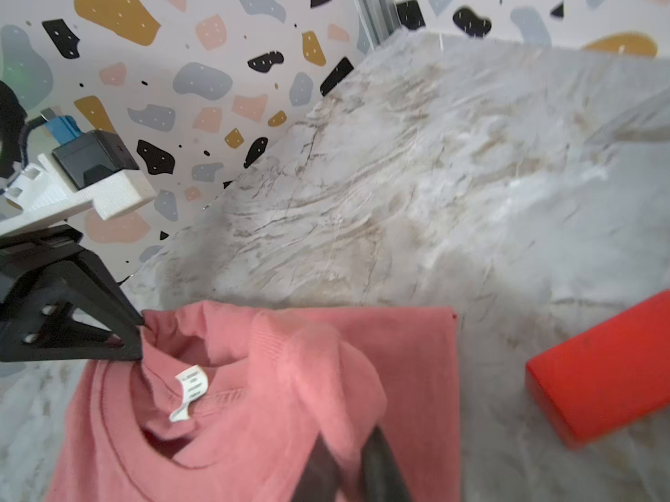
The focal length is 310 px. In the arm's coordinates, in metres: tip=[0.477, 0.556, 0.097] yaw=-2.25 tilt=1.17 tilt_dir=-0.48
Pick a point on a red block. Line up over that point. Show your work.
Red block: pixel (655, 353)
Where the gripper would land: (410, 468)
Offset right in the picture: about 0.097 m
Offset up in the picture: about 0.025 m
Picture right, in the arm's axes = (cos(yaw), sin(yaw)) = (cos(-2.25), sin(-2.25)) = (-0.628, -0.778)
Picture up, in the arm's axes = (-sin(yaw), cos(yaw)) = (0.778, -0.628)
Move = offset right * picture right + offset up * picture up = 0.097 * (-0.628, -0.778) + 0.025 * (0.778, -0.628) = (-0.041, -0.091) m
Target = tip + move = (0.477, 0.556) + (-0.041, -0.091) = (0.436, 0.465) m
Distance to move = sqrt((-0.041)^2 + (-0.091)^2) = 0.100 m
Lined up already (within 0.02 m)? 0.100 >= 0.02, so no
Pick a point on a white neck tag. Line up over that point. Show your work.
White neck tag: pixel (194, 380)
Where the gripper would land: (410, 468)
Offset right in the picture: about -0.136 m
Offset up in the picture: about 0.051 m
Picture right, in the arm's axes = (cos(yaw), sin(yaw)) = (cos(-2.25), sin(-2.25)) = (-0.628, -0.778)
Picture up, in the arm's axes = (-sin(yaw), cos(yaw)) = (0.778, -0.628)
Move = offset right * picture right + offset up * picture up = -0.136 * (-0.628, -0.778) + 0.051 * (0.778, -0.628) = (0.125, 0.074) m
Target = tip + move = (0.477, 0.556) + (0.125, 0.074) = (0.602, 0.630) m
Distance to move = sqrt(0.125^2 + 0.074^2) = 0.145 m
Lined up already (within 0.02 m)? 0.145 >= 0.02, so no
